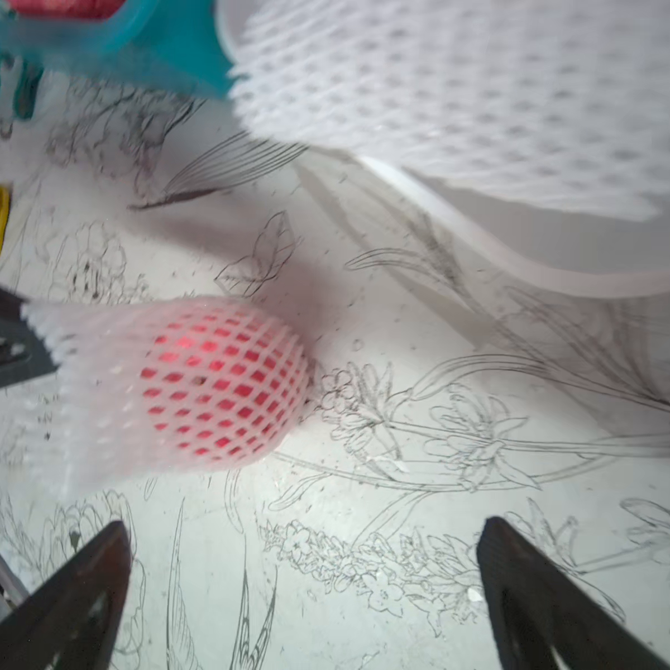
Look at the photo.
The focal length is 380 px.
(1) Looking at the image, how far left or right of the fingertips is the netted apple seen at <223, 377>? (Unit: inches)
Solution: 1.4 in to the left.
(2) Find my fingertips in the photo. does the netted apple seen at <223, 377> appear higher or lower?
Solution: Higher.
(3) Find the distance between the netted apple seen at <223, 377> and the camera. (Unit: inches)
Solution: 6.4 in.
